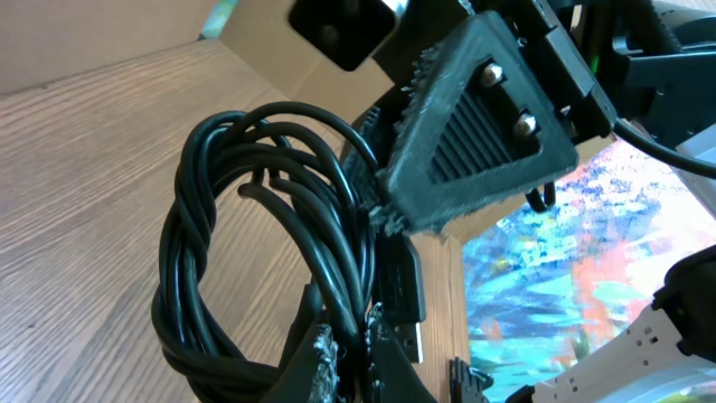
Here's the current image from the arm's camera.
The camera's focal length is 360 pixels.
Prompt: What's nearer the camera in this picture, the spot at pixel (x=292, y=88) or the spot at pixel (x=140, y=203)?
Response: spot at pixel (x=140, y=203)

Prompt: How far is the spot at pixel (x=515, y=170) away from the spot at pixel (x=424, y=176) (centimeters)? Round it. Digits only.
Response: 4

Prompt: How far off is the spot at pixel (x=140, y=203) from the spot at pixel (x=66, y=202) (centimeters)? Round it. Digits only.
Response: 7

Prompt: hey which is further back, the spot at pixel (x=299, y=99) or the spot at pixel (x=512, y=286)
Response: spot at pixel (x=512, y=286)

